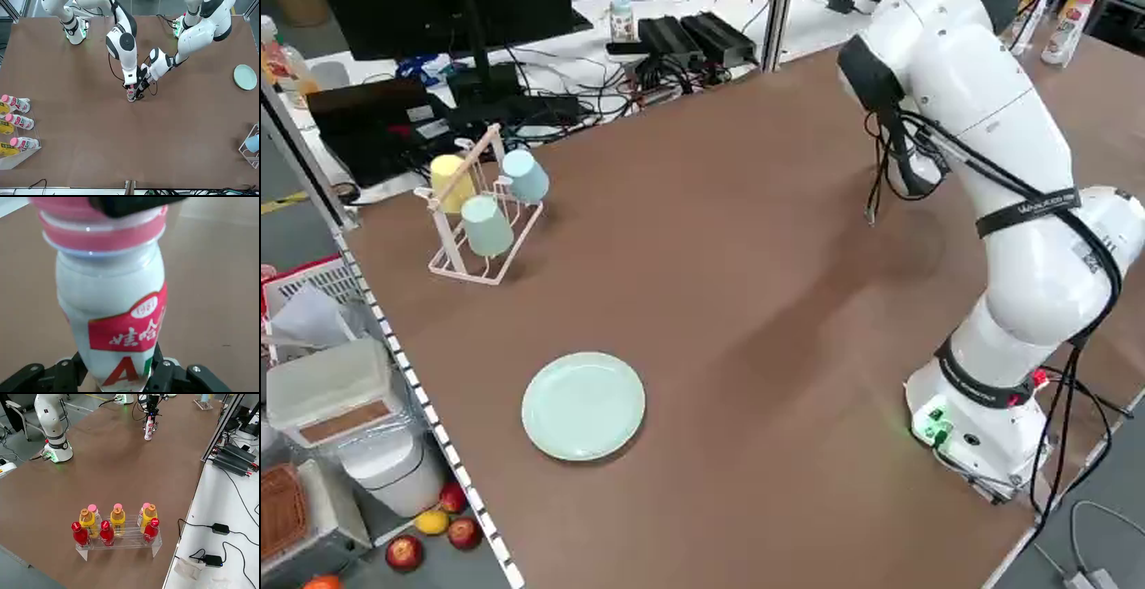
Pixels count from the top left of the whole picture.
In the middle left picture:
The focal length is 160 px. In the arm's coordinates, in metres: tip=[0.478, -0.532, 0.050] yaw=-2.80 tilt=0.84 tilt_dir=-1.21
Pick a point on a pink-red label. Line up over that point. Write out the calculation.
Pink-red label: pixel (129, 327)
Going straight down, the gripper lands at: (125, 364)
Gap right in the image ~ 0.011 m
Gap up in the image ~ -0.031 m, after correcting for the viewing angle (in raw pixels, the point is above the landing spot)
Image right, in the arm's axes = (cos(yaw), sin(yaw)) = (cos(-2.80), sin(-2.80)) = (-0.942, -0.335)
Image up, in the arm's axes = (-sin(yaw), cos(yaw)) = (0.335, -0.942)
Move = gap right * image right + gap up * image up = 0.011 * (-0.942, -0.335) + (-0.031) * (0.335, -0.942) = (-0.021, 0.026) m
Target = tip + move = (0.478, -0.532) + (-0.021, 0.026) = (0.457, -0.506) m
Length of the move = sqrt((-0.021)**2 + 0.026**2) = 0.033 m
Lined up to begin with (within 0.02 m)? 0.033 >= 0.02, so no
